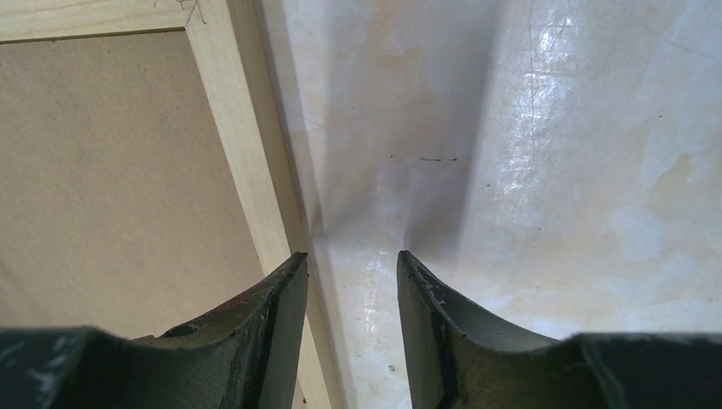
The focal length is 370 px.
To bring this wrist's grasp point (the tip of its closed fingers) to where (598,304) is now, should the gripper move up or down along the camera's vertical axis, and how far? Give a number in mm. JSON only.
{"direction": "down", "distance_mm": 19}

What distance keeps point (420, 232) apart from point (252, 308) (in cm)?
7.8

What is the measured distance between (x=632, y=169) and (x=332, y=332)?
0.493 feet

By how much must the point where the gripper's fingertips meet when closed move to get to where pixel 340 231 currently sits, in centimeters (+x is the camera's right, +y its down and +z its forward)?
(-0.5, -1.0, 0.5)

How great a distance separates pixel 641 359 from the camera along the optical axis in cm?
3.2

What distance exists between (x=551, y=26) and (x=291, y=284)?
0.10 m

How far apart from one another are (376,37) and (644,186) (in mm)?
97

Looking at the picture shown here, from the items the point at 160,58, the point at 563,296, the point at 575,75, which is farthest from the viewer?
the point at 563,296

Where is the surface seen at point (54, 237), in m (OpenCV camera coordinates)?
(-0.163, 0.016, 0.193)

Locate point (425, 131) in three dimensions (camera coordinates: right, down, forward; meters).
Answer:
(0.021, -0.025, 0.122)

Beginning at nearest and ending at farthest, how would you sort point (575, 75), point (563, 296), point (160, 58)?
point (575, 75) → point (160, 58) → point (563, 296)

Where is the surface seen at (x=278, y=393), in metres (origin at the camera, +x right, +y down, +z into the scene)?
(-0.021, 0.047, 0.093)

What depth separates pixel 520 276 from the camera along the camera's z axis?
5.82 inches

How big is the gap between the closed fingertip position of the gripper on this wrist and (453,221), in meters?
0.04

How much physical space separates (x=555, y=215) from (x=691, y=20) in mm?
64

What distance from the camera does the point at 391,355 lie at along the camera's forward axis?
0.20 m

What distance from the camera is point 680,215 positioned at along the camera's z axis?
0.393ft

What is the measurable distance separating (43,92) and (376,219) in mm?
139

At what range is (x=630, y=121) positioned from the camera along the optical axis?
4.23 inches

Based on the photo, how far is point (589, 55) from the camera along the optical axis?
10.0cm

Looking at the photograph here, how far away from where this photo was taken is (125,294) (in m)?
0.21

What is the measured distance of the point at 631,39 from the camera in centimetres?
9.6

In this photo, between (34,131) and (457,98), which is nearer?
(457,98)

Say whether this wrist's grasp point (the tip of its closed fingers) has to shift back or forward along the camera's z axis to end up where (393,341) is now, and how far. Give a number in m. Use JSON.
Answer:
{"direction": "forward", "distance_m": 0.039}

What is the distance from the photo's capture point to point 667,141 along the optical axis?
10.8 cm

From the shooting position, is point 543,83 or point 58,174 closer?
point 543,83
